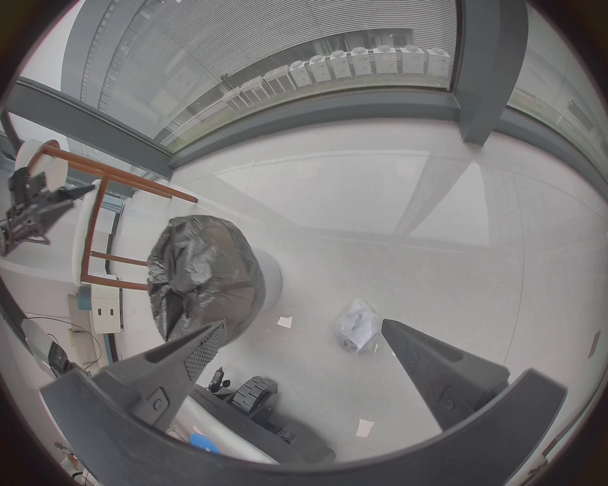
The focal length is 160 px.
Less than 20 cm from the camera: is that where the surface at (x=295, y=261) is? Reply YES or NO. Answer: NO
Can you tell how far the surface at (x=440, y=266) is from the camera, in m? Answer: Estimated at 0.264 m.
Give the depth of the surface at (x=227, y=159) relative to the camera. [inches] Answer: Approximately 23.4 in.
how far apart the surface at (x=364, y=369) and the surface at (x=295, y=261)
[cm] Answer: Straight line: 29.2 cm.
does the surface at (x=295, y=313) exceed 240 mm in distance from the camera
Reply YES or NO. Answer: YES
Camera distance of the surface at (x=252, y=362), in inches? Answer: Depth: 15.5 in.
